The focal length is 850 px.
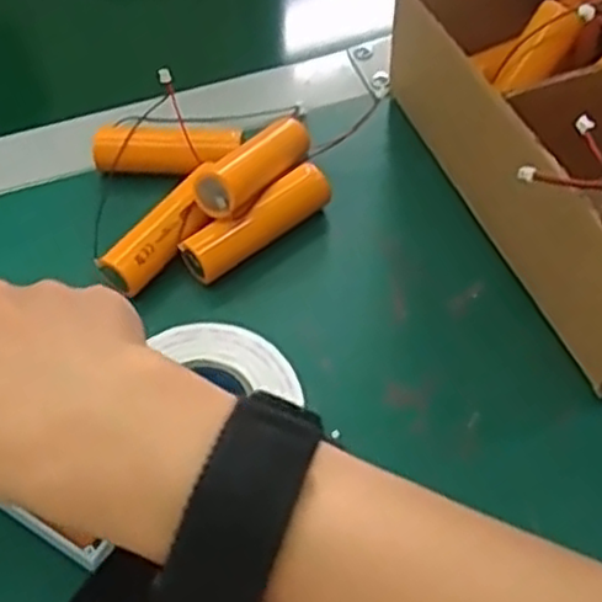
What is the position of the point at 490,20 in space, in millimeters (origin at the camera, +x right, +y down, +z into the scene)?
(90, -134, 413)

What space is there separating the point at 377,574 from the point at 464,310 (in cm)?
20.4

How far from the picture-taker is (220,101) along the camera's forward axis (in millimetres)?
450

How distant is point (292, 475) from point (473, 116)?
0.212 metres

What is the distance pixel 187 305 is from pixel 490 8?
202 millimetres

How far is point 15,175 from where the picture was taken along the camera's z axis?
44.1 cm

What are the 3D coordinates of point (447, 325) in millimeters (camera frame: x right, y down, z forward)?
(62, 10, 365)

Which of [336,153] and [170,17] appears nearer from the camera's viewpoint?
[336,153]

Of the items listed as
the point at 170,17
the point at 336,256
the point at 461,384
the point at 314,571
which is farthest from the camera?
the point at 170,17

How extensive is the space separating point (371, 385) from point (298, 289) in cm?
5.7

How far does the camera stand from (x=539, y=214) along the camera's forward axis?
31.3 centimetres

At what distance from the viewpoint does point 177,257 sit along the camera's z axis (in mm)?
372

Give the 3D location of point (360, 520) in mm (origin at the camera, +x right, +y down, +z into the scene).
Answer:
(13, 48, 186)

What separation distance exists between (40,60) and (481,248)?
0.621 m

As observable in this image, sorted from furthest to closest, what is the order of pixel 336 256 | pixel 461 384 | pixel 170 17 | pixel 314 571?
pixel 170 17 > pixel 336 256 > pixel 461 384 > pixel 314 571

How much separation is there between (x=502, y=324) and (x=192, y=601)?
214mm

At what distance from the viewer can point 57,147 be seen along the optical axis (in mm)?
440

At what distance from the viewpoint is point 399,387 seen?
0.348 meters

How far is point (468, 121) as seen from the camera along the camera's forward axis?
1.180 feet

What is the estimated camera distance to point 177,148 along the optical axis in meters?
0.400

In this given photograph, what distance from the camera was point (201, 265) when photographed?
1.210 ft
